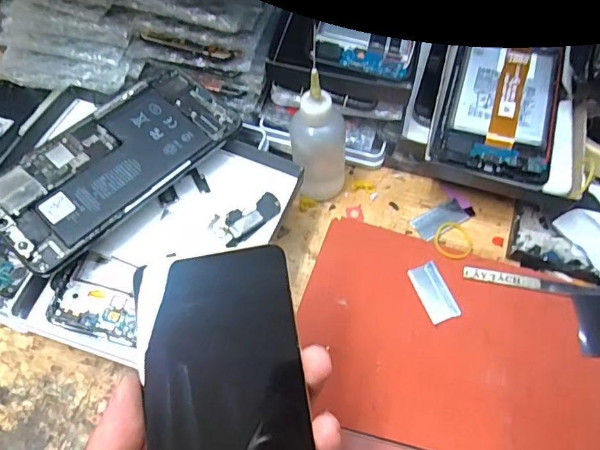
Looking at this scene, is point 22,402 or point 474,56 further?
point 474,56

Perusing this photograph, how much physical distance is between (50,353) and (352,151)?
244 mm

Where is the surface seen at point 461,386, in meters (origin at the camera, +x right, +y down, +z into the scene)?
(0.095, 0.094, 0.283)

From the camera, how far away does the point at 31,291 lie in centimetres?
29.5

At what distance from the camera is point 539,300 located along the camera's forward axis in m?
0.308

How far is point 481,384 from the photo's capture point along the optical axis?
0.283 meters

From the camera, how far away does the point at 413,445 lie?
27.0 centimetres

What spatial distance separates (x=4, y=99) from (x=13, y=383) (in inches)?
9.19

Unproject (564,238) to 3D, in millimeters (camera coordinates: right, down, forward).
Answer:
(181, 9, 330)

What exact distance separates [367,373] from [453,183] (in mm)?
156

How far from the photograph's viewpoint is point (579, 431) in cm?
27.0

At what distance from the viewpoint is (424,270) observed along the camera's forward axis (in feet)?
1.050

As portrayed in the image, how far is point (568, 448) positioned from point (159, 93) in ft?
1.071

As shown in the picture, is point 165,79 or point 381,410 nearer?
point 381,410

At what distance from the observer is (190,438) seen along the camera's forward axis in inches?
8.07

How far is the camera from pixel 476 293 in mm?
310

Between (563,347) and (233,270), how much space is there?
21.1cm

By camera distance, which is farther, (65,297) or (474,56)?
(474,56)

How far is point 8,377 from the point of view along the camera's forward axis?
29.8 centimetres

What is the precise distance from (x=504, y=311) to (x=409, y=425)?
0.308 ft

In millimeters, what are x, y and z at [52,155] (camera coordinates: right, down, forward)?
(-153, -43, 299)
